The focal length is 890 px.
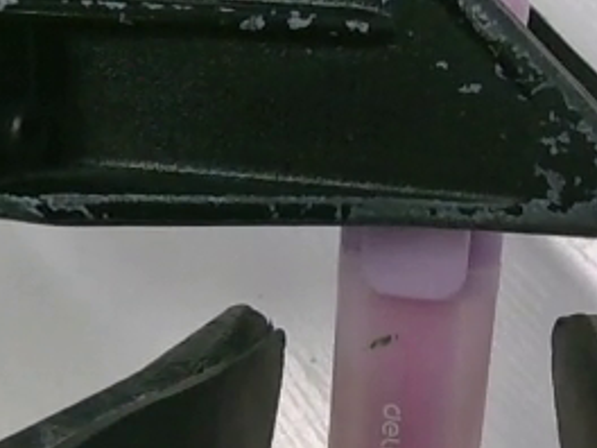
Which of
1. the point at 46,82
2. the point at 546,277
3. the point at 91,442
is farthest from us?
the point at 546,277

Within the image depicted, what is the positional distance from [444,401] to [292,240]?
17.1 centimetres

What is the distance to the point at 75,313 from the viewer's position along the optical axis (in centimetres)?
32.1

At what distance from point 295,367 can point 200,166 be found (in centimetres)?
18.4

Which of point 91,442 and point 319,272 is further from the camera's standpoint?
point 319,272

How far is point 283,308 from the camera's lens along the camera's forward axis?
0.293 meters

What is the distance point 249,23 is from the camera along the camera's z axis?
0.103 m

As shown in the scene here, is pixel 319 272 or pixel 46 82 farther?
pixel 319 272

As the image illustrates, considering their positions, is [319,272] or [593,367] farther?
[319,272]

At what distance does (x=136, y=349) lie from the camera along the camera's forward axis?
1.016 ft

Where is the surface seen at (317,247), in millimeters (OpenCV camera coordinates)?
(7, 8, 294)

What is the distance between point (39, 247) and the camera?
0.332 m

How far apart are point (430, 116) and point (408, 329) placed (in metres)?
0.035

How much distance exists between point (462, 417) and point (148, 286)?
0.196 meters

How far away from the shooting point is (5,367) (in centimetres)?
32.6

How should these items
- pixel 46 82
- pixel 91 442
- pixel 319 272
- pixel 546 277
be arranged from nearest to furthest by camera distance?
1. pixel 91 442
2. pixel 46 82
3. pixel 546 277
4. pixel 319 272

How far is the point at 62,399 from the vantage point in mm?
316

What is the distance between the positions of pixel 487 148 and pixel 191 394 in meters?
0.045

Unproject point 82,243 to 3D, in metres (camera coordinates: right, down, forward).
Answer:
(-0.075, 0.007, 0.326)

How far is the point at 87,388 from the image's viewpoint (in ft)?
1.028

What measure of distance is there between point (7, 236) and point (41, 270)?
2.0cm

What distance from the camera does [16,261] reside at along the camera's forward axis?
335 mm

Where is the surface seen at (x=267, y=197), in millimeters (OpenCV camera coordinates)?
(-3, -3, 107)
